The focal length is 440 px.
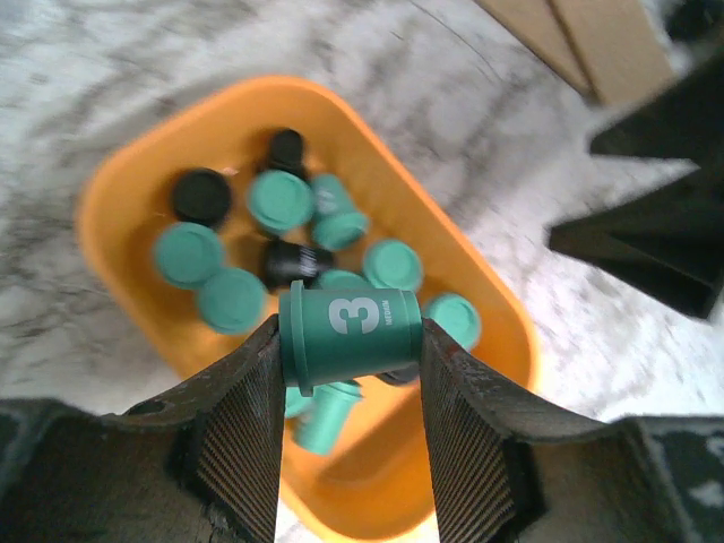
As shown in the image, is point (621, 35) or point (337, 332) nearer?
point (337, 332)

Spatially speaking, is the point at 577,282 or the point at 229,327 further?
the point at 577,282

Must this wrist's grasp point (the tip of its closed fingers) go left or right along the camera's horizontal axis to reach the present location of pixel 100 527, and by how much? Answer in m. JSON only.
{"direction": "left", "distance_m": 0.021}

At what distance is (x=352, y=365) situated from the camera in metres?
0.137

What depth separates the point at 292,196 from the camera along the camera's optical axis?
0.263 m

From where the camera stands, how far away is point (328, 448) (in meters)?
0.251

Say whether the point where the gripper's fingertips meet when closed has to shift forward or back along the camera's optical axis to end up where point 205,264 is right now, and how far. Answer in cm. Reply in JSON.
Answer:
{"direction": "forward", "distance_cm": 8.9}

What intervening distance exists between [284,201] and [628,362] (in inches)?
11.55

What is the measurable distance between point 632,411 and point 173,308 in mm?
340

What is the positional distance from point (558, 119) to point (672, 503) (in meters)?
0.419

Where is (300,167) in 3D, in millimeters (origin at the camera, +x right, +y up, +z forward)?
(-38, 66, 276)

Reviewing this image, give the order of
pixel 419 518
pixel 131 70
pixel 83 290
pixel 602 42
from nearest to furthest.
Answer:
pixel 419 518 → pixel 83 290 → pixel 131 70 → pixel 602 42

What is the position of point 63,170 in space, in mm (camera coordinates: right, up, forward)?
(-187, 65, 275)

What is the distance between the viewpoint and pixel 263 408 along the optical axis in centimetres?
10.0

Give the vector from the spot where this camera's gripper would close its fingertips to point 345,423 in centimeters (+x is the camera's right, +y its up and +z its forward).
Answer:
(-0.4, -7.6, 12.8)

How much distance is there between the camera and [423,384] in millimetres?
135

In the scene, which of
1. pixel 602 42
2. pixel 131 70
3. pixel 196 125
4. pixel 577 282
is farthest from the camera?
pixel 602 42

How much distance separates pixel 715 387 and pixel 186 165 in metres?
0.441

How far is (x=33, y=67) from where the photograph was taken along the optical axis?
0.285 m

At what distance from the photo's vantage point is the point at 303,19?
13.67 inches

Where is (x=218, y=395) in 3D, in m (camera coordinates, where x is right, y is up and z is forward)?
(-0.027, -0.023, 0.083)

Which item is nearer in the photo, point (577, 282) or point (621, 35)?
point (577, 282)

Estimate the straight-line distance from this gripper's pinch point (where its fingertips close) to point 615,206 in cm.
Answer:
13.7

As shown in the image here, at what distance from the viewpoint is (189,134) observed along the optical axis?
241 mm

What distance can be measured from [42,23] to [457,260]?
0.316 meters

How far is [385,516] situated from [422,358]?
133 mm

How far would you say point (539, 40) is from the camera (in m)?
0.397
